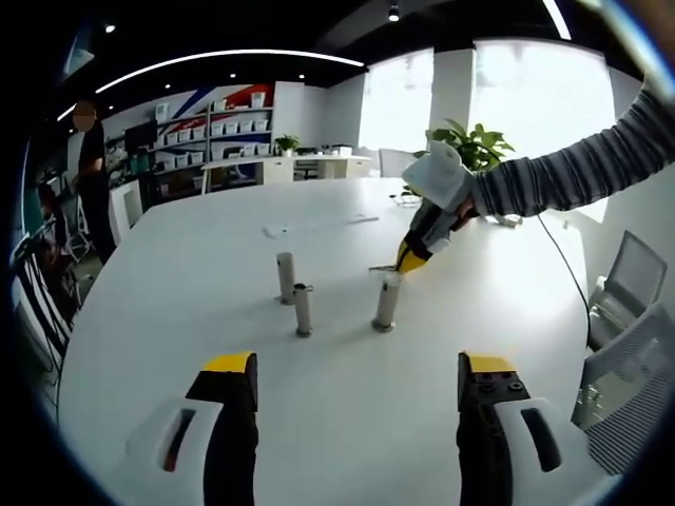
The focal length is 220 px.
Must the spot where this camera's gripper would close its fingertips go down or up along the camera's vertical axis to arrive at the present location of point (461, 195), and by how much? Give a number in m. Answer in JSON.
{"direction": "up", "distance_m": 0.137}

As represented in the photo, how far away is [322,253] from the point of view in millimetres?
404

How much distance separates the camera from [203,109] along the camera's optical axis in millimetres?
3490

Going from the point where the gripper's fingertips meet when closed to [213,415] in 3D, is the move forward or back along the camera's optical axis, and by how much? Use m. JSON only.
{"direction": "back", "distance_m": 0.065}

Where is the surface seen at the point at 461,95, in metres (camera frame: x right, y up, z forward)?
(1.354, 2.021, 1.977)

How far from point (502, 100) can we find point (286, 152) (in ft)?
10.100

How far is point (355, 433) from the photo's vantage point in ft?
0.459

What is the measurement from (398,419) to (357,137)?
16.144 feet

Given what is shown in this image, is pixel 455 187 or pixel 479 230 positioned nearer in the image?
pixel 455 187

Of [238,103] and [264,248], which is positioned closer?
[264,248]

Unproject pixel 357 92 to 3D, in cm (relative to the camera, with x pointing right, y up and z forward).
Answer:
(10.4, 360.0, 387.4)

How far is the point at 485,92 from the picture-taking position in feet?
5.872

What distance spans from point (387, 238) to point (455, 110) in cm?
273.7

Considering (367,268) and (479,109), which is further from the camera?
(479,109)

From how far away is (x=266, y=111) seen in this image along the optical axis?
4.188 meters

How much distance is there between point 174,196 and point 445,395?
5597 millimetres

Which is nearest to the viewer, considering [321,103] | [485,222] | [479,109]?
[485,222]

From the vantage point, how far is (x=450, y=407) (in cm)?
15.9

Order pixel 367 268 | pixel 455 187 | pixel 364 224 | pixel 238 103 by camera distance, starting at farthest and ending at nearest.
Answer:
pixel 238 103
pixel 364 224
pixel 367 268
pixel 455 187

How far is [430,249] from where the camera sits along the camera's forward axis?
301 millimetres

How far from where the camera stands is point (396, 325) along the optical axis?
0.846 ft

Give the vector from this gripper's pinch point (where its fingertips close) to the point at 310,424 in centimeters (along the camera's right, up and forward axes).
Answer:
(-3.8, -7.8, 2.9)

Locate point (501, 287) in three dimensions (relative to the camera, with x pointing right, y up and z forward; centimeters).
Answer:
(27.3, -5.3, 34.2)

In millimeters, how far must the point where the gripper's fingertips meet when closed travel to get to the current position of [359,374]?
95

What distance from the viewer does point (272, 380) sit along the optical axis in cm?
17.8

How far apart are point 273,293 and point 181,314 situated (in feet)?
0.450

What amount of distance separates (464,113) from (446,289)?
109.64 inches
